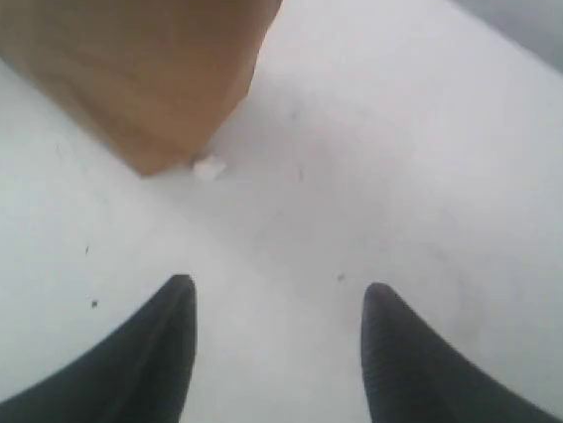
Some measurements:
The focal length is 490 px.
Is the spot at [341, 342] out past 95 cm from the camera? No
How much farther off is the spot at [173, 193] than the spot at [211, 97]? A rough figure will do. About 12 cm
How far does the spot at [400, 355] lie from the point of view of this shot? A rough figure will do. About 9 cm
